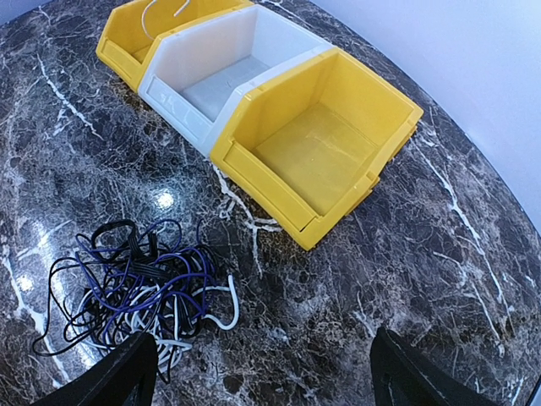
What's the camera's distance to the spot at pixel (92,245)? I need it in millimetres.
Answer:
Maybe 223 mm.
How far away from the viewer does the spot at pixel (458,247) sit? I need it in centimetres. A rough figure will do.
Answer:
It's 28 cm away.
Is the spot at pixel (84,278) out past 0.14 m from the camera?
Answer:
yes
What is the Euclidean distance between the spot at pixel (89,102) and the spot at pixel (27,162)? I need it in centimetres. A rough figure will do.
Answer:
Best guess: 11 cm.
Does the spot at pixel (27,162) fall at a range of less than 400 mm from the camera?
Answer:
yes
